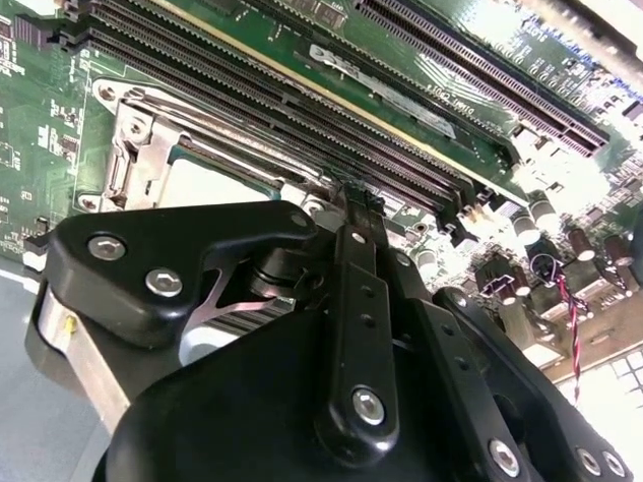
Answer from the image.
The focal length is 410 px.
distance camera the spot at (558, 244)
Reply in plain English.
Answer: The camera is separated from the spot at (558, 244) by 167 mm.
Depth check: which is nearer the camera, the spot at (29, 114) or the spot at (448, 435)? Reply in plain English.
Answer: Of the two, the spot at (29, 114) and the spot at (448, 435), the one nearest the camera is the spot at (448, 435).
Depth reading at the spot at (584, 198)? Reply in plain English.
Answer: As far as I can tell, the spot at (584, 198) is 151 mm from the camera.
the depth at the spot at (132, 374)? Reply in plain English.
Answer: The camera depth at the spot at (132, 374) is 66 mm.
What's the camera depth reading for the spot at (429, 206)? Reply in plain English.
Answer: The estimated depth of the spot at (429, 206) from the camera is 152 mm.
